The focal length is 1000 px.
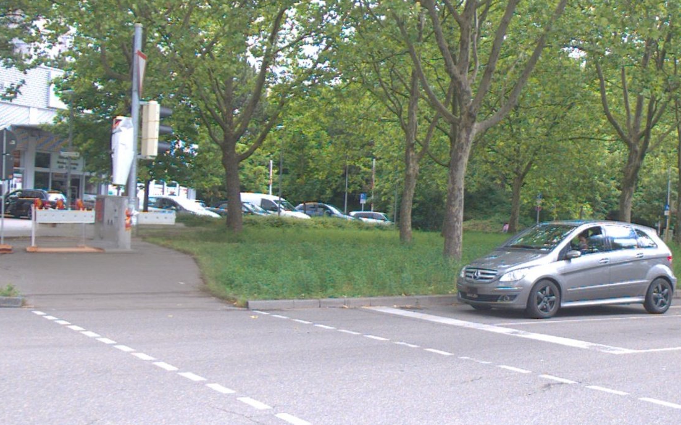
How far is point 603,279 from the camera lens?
16720 mm

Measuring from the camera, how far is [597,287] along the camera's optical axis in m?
16.7

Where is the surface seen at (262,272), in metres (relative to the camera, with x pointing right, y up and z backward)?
(-1.35, -1.01, -17.64)

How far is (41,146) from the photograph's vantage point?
56.6 metres

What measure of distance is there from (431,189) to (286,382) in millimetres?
51744

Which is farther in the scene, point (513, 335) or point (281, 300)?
point (281, 300)

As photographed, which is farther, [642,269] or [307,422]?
[642,269]

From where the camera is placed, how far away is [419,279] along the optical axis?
19.0 m

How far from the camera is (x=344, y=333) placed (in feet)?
43.4

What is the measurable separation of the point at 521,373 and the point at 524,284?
6.04 metres

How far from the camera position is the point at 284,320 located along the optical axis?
1475cm

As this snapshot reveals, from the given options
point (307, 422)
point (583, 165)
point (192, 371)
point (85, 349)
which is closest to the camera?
point (307, 422)

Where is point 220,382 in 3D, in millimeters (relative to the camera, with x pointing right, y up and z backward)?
(-1069, -1452, -9056)

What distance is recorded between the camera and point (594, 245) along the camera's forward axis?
17239mm

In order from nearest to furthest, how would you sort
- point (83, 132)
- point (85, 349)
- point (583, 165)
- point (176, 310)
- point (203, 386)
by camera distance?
point (203, 386) → point (85, 349) → point (176, 310) → point (83, 132) → point (583, 165)

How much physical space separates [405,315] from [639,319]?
3924mm

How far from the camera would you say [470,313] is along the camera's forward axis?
16.6 metres

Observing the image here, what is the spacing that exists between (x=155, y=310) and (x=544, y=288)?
624 centimetres

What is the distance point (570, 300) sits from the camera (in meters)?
16.5

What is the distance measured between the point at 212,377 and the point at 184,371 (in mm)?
489

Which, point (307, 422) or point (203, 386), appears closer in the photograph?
point (307, 422)

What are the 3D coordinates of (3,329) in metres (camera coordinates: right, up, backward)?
(-4.18, -1.39, -12.85)

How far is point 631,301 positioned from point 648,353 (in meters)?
5.61
